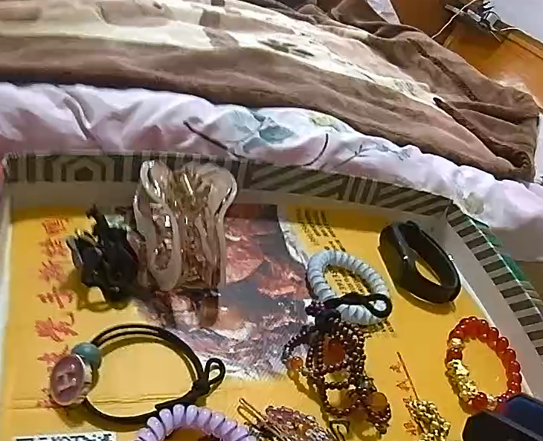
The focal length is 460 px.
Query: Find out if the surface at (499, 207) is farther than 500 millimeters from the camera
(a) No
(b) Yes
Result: (b)
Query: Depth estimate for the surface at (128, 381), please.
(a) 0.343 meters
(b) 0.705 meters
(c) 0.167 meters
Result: (c)
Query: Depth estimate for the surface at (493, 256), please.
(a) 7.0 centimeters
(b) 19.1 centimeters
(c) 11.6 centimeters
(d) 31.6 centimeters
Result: (d)
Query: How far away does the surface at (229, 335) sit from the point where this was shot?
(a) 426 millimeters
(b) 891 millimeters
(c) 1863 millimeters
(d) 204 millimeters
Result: (d)
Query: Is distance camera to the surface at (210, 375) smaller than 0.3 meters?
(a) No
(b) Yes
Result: (b)
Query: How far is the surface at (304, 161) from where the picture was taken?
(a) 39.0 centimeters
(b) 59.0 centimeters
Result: (b)
